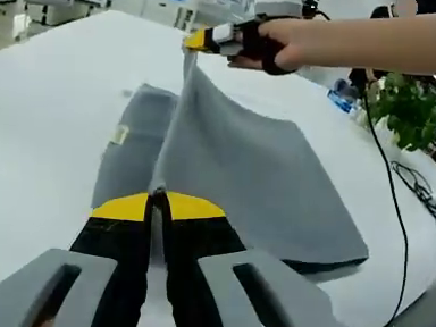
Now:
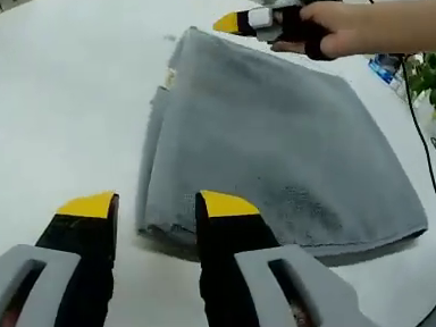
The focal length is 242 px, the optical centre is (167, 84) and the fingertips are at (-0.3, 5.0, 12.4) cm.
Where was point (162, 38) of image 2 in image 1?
[119, 92]
